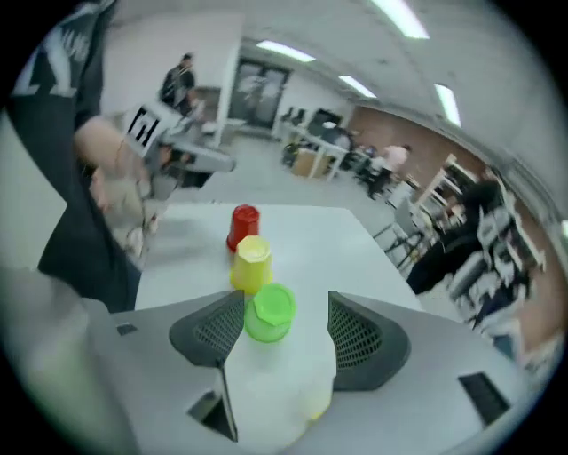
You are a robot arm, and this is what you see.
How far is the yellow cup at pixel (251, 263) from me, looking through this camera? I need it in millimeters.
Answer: About 159 mm
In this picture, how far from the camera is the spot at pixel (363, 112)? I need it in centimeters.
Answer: About 363.0 cm
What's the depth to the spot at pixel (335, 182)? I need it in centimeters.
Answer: About 288.1 cm
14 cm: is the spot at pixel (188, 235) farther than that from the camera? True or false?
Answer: True
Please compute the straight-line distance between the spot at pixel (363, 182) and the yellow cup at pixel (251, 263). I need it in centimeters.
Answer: About 440.1 cm
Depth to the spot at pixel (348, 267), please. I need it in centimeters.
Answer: About 29.3 cm
